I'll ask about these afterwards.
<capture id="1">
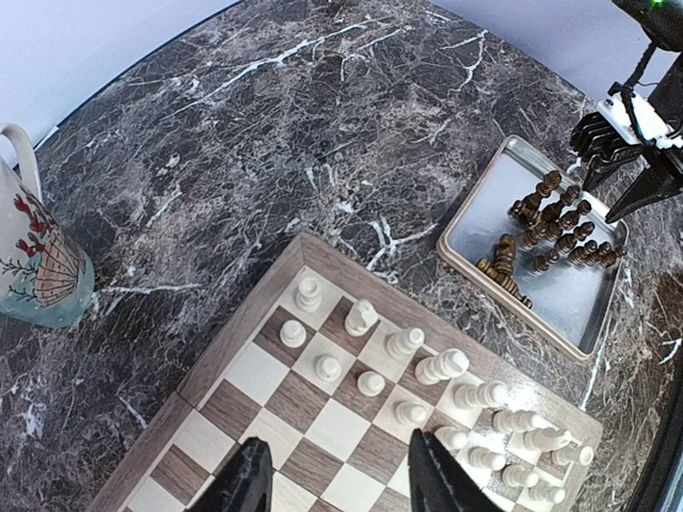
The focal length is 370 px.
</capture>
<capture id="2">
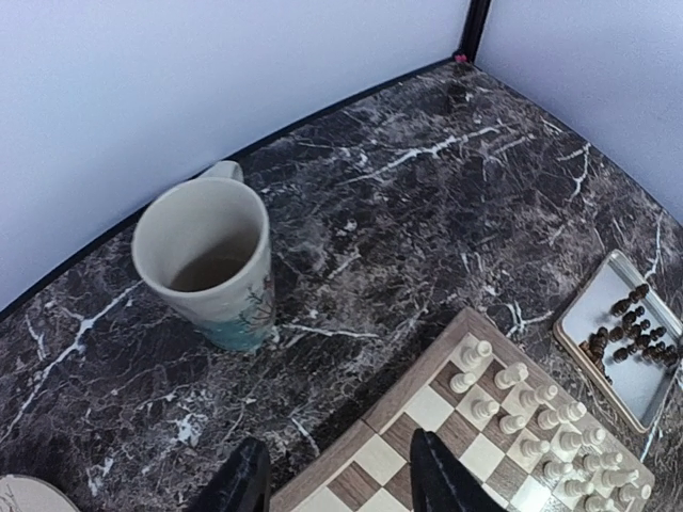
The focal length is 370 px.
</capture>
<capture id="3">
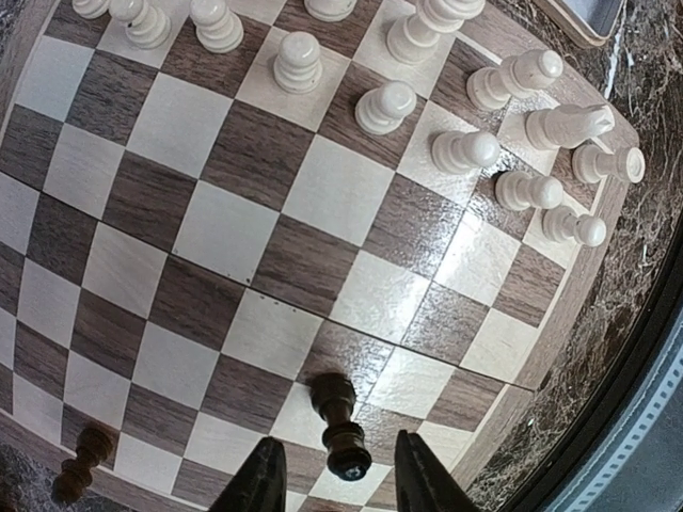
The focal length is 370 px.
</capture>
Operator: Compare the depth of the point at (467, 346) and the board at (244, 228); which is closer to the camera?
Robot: It's the board at (244, 228).
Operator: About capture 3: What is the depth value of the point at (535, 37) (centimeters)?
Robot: It's roughly 11.9 cm from the lens.
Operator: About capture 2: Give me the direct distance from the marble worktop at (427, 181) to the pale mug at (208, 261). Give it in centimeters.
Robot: 27.7 cm
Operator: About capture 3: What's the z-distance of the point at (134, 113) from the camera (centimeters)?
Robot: It's about 10.9 cm away.
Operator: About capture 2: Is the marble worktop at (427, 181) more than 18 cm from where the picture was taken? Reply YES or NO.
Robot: YES
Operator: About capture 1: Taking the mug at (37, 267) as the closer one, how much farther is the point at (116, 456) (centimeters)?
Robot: About 3.0 cm.
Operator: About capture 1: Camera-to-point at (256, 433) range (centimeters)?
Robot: I'd estimate 20.4 cm.
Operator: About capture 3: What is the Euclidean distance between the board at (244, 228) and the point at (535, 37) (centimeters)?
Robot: Looks like 14.2 cm.
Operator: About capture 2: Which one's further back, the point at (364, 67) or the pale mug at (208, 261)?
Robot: The point at (364, 67) is the more distant one.
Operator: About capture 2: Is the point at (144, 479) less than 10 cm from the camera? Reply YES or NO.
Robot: NO
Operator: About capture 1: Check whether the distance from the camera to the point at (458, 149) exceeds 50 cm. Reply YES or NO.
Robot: NO
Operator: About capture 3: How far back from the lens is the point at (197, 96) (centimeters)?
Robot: Close to 11.1 cm.
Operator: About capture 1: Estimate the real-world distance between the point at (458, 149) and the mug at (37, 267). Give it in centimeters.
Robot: approx 36.1 cm
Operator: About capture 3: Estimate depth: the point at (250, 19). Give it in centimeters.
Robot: Depth: 10.7 cm.
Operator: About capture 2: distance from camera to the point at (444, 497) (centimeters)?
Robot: Close to 6.1 cm.
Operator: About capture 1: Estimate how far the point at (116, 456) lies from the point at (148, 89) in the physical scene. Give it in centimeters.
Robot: Best guess: 36.4 cm.
